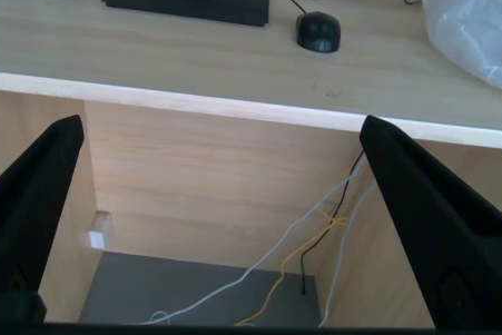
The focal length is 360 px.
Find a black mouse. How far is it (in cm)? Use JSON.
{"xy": [317, 25], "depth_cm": 42.5}
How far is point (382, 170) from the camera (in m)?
0.12
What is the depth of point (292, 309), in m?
1.11
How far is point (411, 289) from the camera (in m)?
0.70
